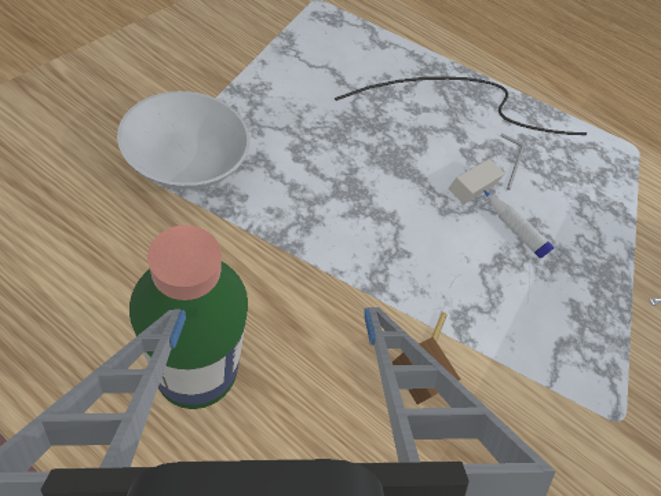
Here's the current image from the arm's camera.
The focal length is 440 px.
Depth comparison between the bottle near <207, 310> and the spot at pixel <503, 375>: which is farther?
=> the spot at pixel <503, 375>
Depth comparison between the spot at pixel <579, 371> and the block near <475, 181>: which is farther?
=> the block near <475, 181>
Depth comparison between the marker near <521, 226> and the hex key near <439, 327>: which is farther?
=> the marker
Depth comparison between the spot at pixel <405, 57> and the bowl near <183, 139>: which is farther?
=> the spot at pixel <405, 57>
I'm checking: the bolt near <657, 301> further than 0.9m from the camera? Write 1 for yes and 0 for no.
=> 0
